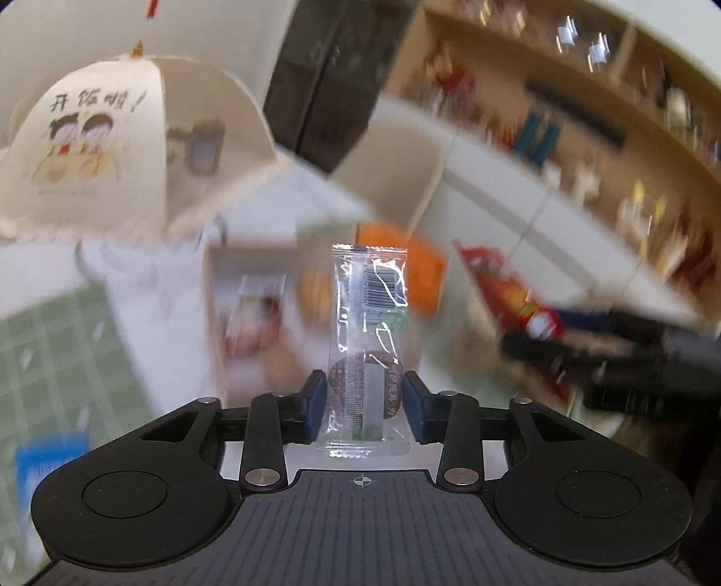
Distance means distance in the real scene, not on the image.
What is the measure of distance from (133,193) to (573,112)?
1.401m

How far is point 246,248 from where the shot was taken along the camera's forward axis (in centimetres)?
36.2

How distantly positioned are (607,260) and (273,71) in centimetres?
186.3

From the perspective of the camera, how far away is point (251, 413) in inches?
3.41

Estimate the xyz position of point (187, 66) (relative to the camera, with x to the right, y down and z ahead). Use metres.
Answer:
(-0.318, -0.423, 0.447)

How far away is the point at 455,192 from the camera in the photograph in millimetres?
1164

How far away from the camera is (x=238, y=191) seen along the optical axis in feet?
1.813

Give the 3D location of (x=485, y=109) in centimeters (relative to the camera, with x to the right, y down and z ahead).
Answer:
(50.6, -76.7, 115.5)

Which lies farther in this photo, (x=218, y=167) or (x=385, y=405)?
(x=218, y=167)

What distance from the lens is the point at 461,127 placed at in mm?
1097

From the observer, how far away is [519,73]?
1030 mm

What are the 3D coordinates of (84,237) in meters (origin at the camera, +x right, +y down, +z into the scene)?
(-0.385, -0.084, 0.346)

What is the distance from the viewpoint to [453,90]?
1172 millimetres

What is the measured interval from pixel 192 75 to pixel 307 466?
643 mm

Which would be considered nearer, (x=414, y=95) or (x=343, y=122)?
(x=414, y=95)

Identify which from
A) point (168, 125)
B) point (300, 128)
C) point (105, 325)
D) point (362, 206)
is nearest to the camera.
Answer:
point (105, 325)

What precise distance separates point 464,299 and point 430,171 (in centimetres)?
66.0

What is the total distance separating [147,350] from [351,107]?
1.416m

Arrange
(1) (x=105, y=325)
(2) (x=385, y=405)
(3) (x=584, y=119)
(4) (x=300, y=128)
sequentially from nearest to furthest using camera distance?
1. (2) (x=385, y=405)
2. (1) (x=105, y=325)
3. (3) (x=584, y=119)
4. (4) (x=300, y=128)

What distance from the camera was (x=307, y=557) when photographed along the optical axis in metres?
0.041

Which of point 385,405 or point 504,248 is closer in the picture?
point 385,405

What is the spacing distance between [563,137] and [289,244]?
1.213 m

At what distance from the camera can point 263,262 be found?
385 mm
